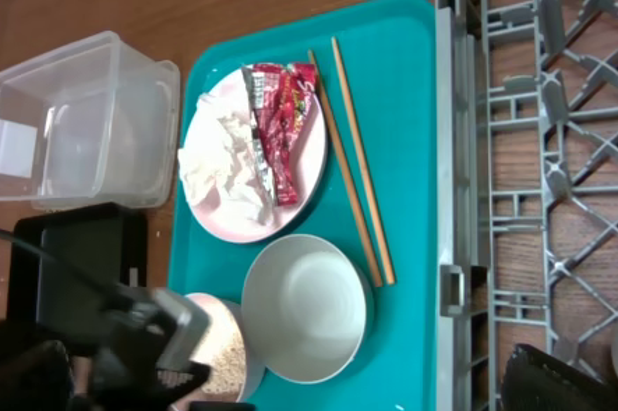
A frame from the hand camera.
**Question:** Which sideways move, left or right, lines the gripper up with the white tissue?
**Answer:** left

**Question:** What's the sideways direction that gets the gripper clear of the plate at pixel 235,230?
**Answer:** right

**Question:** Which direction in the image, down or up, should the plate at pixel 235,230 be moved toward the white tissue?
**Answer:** up

